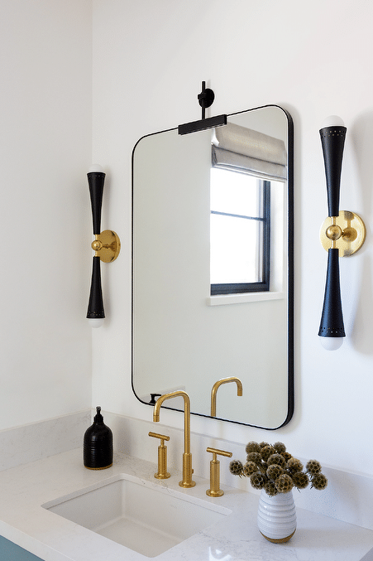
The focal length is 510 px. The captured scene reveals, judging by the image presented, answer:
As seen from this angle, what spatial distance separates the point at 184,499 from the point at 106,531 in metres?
0.29

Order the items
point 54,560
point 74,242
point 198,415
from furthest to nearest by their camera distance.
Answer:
point 74,242 > point 198,415 > point 54,560

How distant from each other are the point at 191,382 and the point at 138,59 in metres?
1.07

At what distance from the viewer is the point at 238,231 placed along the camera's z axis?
1437mm

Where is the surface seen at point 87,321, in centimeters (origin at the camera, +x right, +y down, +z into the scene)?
(-36, 15, 182)

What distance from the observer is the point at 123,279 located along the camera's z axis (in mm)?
1754

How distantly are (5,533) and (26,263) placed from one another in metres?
0.78

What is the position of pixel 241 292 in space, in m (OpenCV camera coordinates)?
(0.15, 0.03, 1.41)

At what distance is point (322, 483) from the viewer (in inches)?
44.2

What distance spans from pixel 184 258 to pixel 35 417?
2.37ft

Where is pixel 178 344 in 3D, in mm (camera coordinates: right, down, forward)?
(-26, 197, 1569)

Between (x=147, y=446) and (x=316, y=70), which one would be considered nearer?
(x=316, y=70)

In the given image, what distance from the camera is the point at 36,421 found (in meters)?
1.66

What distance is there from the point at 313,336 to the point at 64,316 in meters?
0.88

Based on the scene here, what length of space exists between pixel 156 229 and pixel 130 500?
84 centimetres

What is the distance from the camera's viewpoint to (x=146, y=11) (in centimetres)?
167

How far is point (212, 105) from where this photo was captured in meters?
1.50

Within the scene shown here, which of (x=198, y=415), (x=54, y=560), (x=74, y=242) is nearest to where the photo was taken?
(x=54, y=560)

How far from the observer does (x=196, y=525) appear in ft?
4.45

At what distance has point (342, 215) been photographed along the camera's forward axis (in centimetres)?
122

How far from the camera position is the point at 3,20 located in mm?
1555

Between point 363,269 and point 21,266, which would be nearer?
point 363,269

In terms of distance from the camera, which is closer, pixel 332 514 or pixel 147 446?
pixel 332 514
